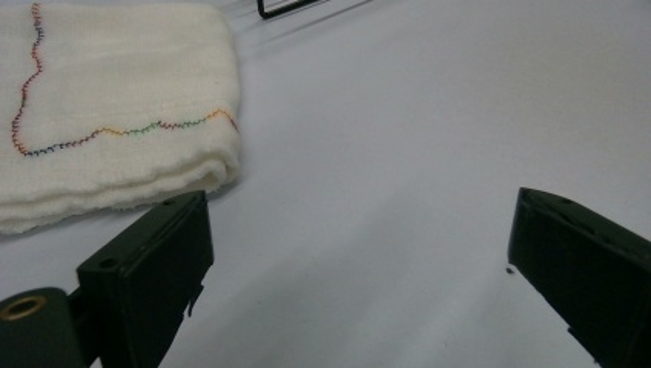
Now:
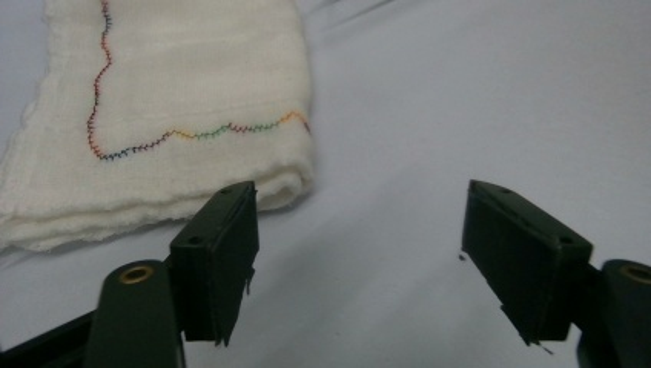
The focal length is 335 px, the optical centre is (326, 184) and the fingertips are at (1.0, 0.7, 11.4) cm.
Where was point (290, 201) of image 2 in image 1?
[217, 188]
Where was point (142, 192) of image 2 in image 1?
[67, 182]
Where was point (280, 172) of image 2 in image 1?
[204, 159]
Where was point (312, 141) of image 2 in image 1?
[237, 134]
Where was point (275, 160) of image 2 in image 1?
[199, 148]
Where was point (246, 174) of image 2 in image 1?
[173, 162]
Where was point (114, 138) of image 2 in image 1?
[40, 136]
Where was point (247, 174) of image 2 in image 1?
[174, 162]
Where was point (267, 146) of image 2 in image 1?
[194, 138]
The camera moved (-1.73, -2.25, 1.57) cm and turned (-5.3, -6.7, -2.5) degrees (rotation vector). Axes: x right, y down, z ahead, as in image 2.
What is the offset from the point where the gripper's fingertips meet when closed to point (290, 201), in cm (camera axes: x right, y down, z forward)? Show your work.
Same point in image 1: (217, 188)
Lens distortion: small
With the camera's turn undone = (217, 188) rotated by (5.3, 6.7, 2.5) degrees = (259, 153)
Disparity in y = 153 - 201 = -48 px
Pixels from centre = 153 - 184 = -31 px
Depth = (focal length * move down - pixels from centre * move ahead) / disparity = (335 * (-2.25) - (-31) * 1.57) / (-48) = (-753.75 - (-48.67)) / (-48) = -705.08 / (-48) = 14.7 cm
Right of the camera = (x - centre x) * depth / focal length = (290 - 326) * 14.7 / 335 = -1.6 cm
Down from the camera = (y - centre y) * depth / focal length = (201 - 184) * 14.7 / 335 = 0.7 cm
From the fingertips = (right, down, depth) - fingertips = (-1.6, 0.7, 14.7) - (1.0, 0.7, 11.4) = (-2.6, 0.0, 3.3) cm
Is that point where the fingertips would close? no
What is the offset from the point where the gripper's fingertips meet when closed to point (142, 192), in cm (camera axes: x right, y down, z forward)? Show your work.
Same point in image 1: (67, 182)
Lens distortion: small
With the camera's turn undone = (67, 182) rotated by (5.3, 6.7, 2.5) degrees = (124, 143)
Disparity in y = 143 - 192 = -49 px
Pixels from centre = 143 - 184 = -41 px
Depth = (focal length * move down - pixels from centre * move ahead) / disparity = (335 * (-2.25) - (-41) * 1.57) / (-49) = (-753.75 - (-64.37)) / (-49) = -689.38 / (-49) = 14.1 cm
Right of the camera = (x - centre x) * depth / focal length = (142 - 326) * 14.1 / 335 = -7.7 cm
Down from the camera = (y - centre y) * depth / focal length = (192 - 184) * 14.1 / 335 = 0.3 cm
From the fingertips = (right, down, depth) - fingertips = (-7.7, 0.3, 14.1) - (1.0, 0.7, 11.4) = (-8.7, -0.4, 2.7) cm
Is that point where the fingertips would close? no
